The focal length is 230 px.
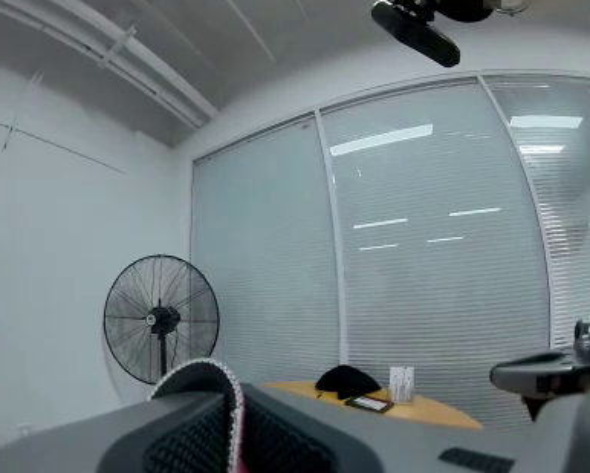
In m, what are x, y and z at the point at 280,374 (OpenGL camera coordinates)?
(-0.049, -0.763, -1.155)

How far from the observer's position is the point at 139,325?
102.9cm

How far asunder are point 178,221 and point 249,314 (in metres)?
0.95

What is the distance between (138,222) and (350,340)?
1.55 m

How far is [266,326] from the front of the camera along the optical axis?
1.25m

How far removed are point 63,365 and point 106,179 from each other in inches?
47.89

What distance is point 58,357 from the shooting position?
0.68 meters

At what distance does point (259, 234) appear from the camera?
4.670 feet

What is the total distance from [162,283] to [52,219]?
0.76 meters

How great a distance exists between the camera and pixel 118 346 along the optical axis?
2.988 ft

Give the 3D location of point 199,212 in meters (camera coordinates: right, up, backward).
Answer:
(-0.699, 0.201, -1.631)

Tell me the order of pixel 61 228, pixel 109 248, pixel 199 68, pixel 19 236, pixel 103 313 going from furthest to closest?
pixel 199 68 > pixel 109 248 > pixel 103 313 > pixel 61 228 > pixel 19 236

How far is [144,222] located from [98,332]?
2.775 feet

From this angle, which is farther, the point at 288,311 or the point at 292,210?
the point at 292,210

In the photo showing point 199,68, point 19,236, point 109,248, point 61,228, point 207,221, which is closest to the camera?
point 19,236

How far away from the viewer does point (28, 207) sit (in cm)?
71.0

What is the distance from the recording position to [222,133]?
1.74 m

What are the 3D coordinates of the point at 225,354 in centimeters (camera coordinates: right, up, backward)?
(-41.3, -74.2, -128.0)

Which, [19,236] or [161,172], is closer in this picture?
[19,236]

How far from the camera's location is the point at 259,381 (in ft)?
3.85

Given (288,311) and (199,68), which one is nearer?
(288,311)

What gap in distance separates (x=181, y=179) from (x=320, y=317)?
4.996 feet

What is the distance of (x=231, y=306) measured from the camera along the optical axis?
1356 mm
